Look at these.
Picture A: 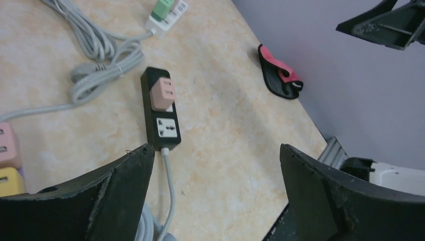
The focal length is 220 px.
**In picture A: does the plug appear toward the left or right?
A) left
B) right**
A)

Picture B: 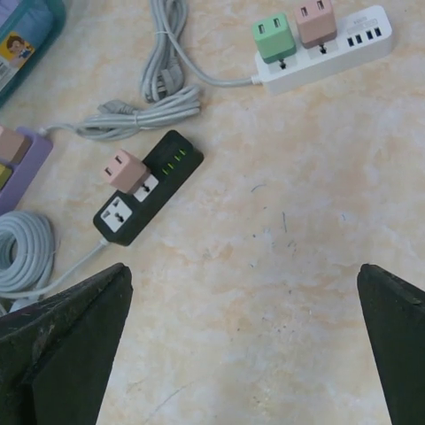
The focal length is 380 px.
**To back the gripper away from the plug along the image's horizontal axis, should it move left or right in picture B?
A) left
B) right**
A)

